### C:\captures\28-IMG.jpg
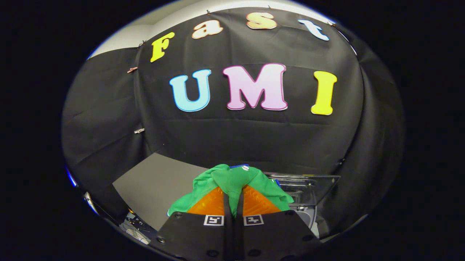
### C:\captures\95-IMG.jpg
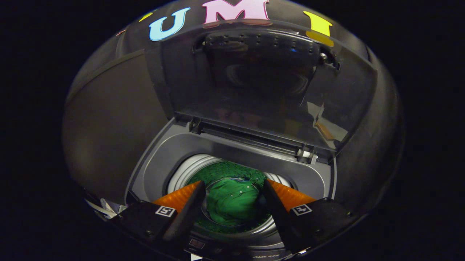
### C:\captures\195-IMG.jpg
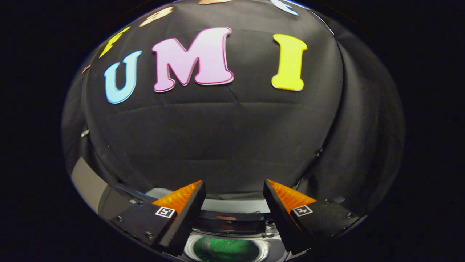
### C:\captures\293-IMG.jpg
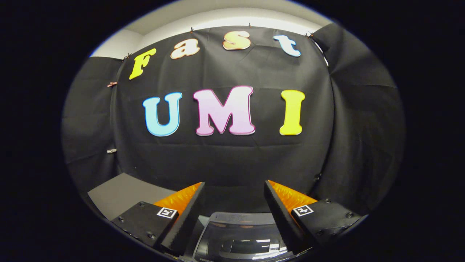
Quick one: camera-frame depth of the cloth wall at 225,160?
approximately 72.5 centimeters

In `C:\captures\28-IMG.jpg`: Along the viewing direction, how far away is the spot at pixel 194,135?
approximately 85.6 centimeters

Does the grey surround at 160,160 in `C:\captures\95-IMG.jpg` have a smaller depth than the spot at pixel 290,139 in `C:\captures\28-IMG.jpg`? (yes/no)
yes

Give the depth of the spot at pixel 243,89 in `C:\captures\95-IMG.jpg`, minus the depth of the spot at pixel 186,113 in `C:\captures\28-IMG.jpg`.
-58.8 centimeters

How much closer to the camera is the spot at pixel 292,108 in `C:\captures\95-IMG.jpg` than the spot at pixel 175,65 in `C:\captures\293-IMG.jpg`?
39.9 centimeters

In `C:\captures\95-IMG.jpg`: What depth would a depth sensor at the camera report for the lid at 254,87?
approximately 17.3 centimeters

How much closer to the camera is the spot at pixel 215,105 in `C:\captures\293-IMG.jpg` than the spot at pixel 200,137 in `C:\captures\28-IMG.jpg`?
19.8 centimeters

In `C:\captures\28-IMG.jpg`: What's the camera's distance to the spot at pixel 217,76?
approximately 61.0 centimeters

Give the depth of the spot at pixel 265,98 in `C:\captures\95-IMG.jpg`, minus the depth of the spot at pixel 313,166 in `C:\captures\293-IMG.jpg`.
-55.6 centimeters

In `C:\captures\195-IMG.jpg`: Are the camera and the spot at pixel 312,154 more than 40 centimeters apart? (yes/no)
yes

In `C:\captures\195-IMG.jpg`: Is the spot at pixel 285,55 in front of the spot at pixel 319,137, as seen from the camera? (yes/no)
yes

